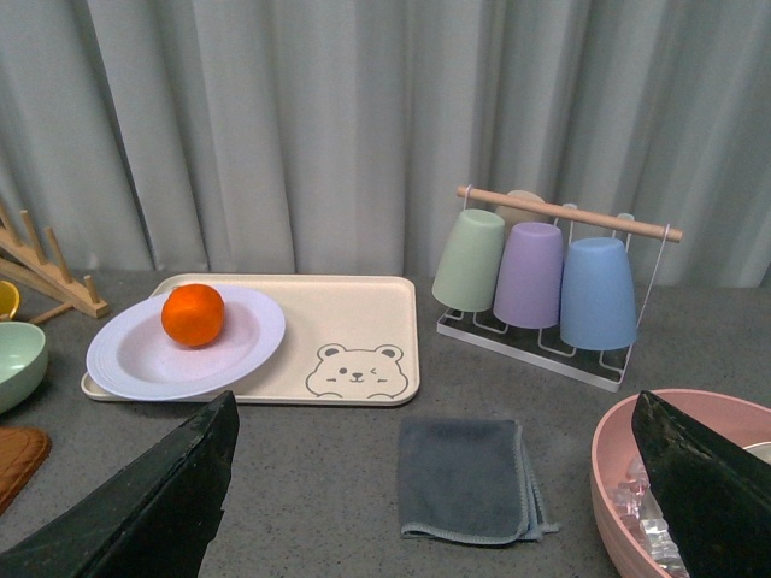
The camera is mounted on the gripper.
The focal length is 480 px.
Q: Which half of the photo would you search to find the part of the cup stand at (x=527, y=348), right or left?
A: right
Q: Which side edge of the frame is the cup stand at (x=527, y=348) closest to: right or left?
A: right
